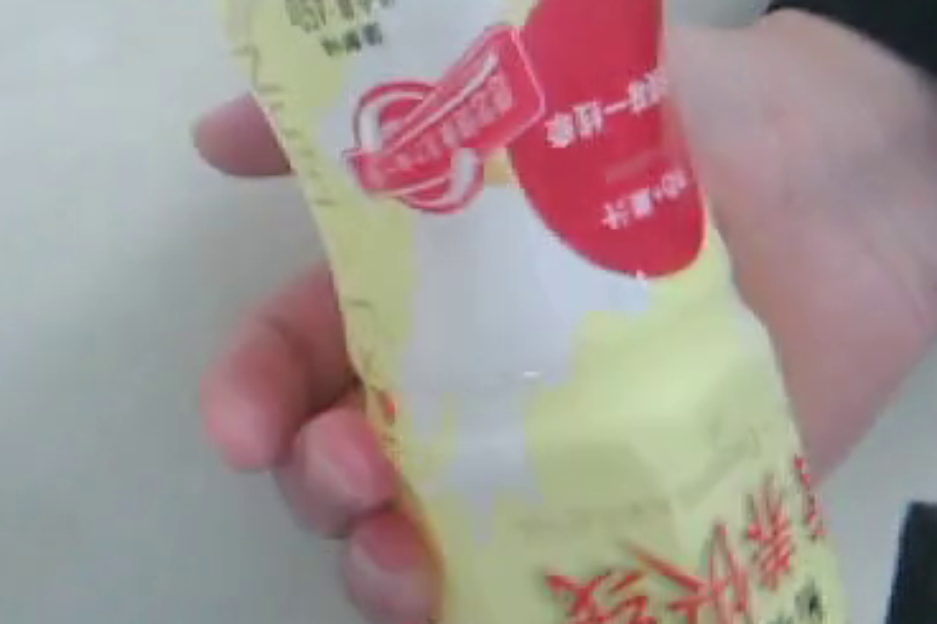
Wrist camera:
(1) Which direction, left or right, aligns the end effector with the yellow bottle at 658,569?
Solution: Right.
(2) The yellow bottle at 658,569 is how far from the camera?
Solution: 12.9 centimeters.
